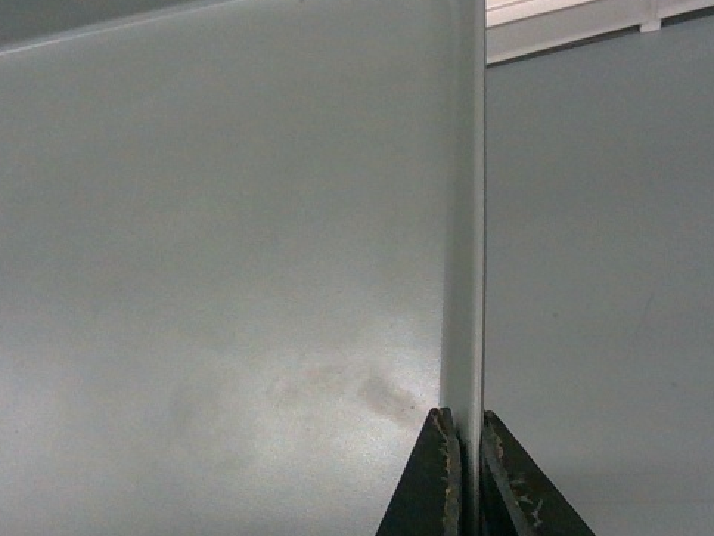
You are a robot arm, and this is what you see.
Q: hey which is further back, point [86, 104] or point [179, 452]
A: point [86, 104]
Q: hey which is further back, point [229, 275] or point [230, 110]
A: point [230, 110]
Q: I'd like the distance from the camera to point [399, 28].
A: approximately 152 mm
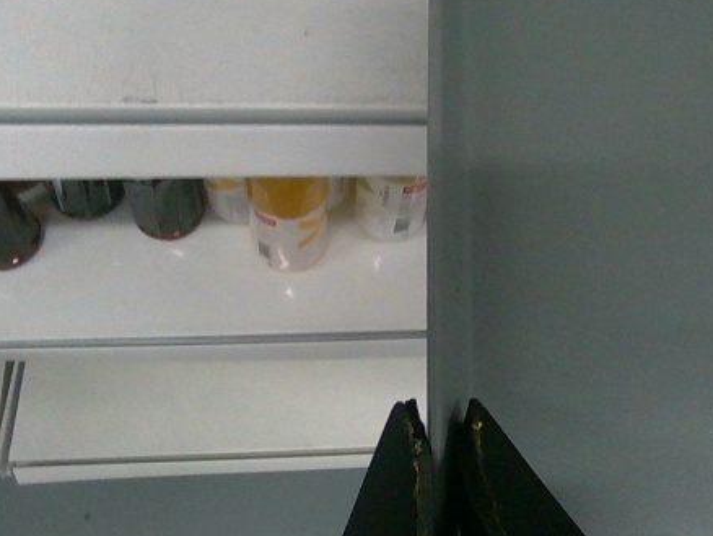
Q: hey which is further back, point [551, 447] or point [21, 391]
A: point [21, 391]
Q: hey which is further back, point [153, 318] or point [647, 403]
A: point [153, 318]
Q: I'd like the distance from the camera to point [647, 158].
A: approximately 121 mm
